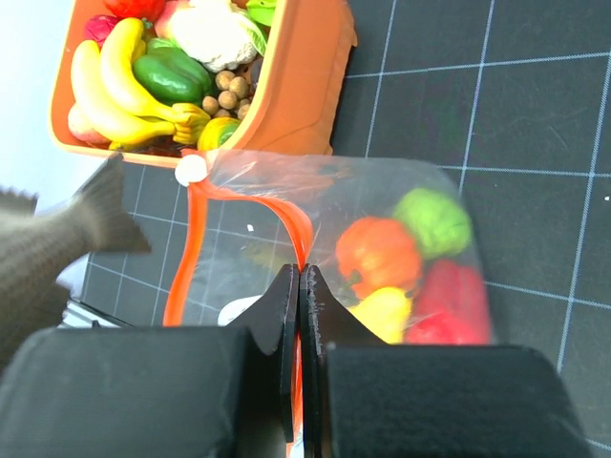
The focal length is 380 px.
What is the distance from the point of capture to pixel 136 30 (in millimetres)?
462

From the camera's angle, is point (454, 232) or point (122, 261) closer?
point (454, 232)

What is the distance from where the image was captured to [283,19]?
0.304 metres

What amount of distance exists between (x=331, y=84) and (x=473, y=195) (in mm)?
190

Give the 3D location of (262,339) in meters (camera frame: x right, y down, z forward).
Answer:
(-0.009, 0.022, 0.074)

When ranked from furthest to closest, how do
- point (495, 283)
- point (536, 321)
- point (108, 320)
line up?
point (108, 320) > point (495, 283) > point (536, 321)

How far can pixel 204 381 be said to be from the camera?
32mm

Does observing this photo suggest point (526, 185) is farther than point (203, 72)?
No

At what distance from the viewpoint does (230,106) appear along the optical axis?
463 millimetres

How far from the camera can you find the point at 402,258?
1.159 feet

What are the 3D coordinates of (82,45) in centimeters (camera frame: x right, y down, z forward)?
(-27.2, -22.2, 44.8)

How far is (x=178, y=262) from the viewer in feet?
1.893

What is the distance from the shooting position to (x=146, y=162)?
1.233ft

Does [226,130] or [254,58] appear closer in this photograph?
[226,130]

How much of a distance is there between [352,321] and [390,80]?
0.399 meters

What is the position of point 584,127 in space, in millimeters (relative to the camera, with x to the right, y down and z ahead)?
(245, -89, 326)

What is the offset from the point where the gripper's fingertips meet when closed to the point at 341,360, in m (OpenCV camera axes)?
(0.006, -0.006, -0.116)

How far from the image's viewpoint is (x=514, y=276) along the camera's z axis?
1.115ft

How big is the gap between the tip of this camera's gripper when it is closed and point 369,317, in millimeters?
191

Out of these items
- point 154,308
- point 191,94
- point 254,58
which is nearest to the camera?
point 191,94

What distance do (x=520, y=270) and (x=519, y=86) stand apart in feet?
0.580

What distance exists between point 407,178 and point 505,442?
37.9 cm

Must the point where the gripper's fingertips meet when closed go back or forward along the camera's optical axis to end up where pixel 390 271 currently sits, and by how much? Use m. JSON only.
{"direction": "forward", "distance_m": 0.199}

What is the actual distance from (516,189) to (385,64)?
8.15 inches

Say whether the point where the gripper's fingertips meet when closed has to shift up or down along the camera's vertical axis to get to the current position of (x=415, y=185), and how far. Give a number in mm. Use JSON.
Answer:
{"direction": "up", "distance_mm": 62}

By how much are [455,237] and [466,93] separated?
15.1 centimetres

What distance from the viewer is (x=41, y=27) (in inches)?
25.03
